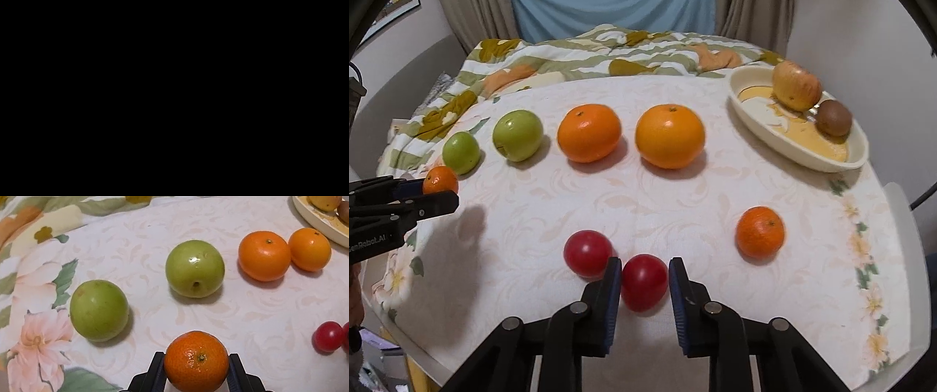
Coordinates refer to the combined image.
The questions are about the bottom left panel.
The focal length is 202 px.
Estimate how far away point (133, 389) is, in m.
0.08
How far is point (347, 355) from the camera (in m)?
0.17
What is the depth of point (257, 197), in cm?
31.5
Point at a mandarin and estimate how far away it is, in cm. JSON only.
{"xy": [196, 366], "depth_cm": 9.6}
